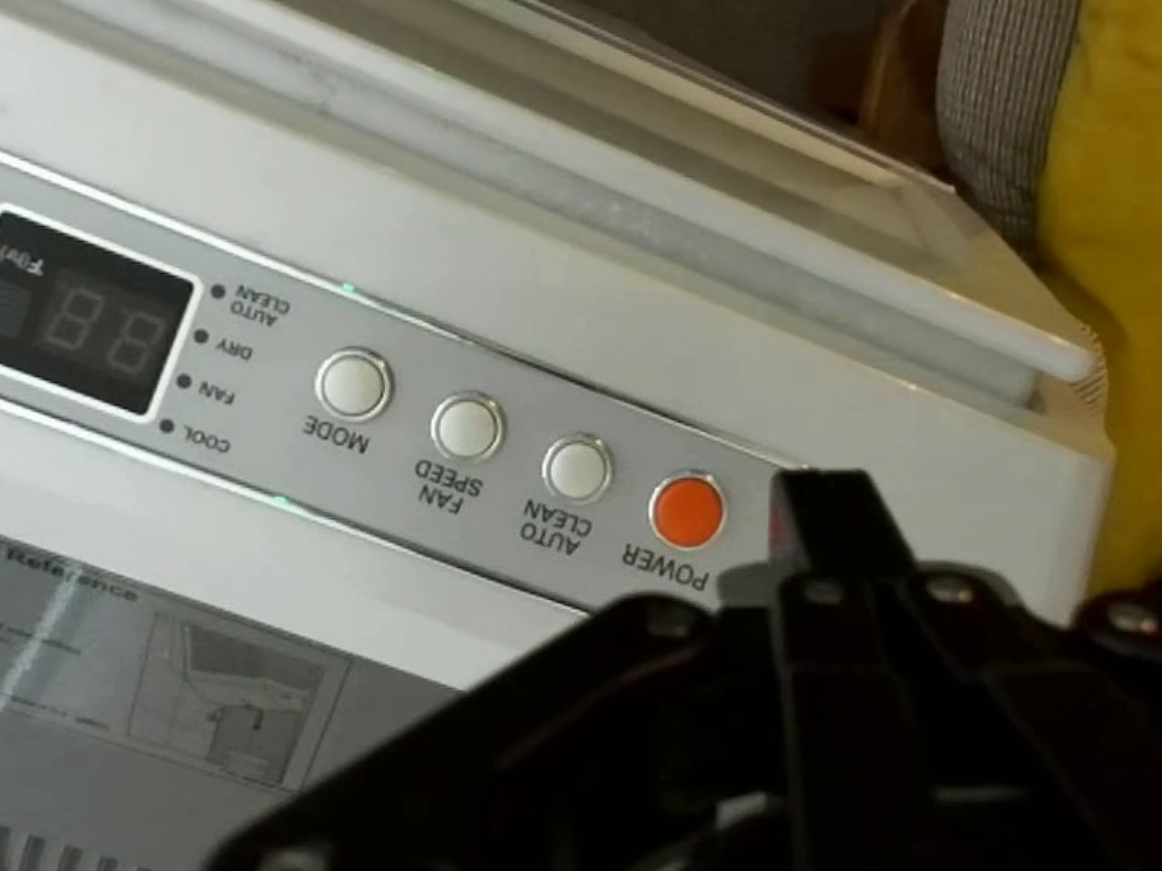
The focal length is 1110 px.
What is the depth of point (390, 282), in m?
0.238
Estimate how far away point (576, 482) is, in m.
0.250
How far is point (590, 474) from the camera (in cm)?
25.0
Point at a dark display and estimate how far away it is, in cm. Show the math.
Pixel: (73, 315)
Opposite edges: (48, 383), (98, 246)
Span in the image = sqrt((98 - 48)^2 + (383 - 246)^2) = 146 px
True span: about 3.1 cm
Distance = focal length * true span / span in the image = 1110 * 3.1 / 146 = 23.6 cm
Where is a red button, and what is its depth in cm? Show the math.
Pixel: (687, 505)
Opposite edges: (681, 475), (693, 547)
Span in the image = sqrt((693 - 681)^2 + (547 - 475)^2) = 73 px
True span: about 1.7 cm
Distance = focal length * true span / span in the image = 1110 * 1.7 / 73 = 25.8 cm
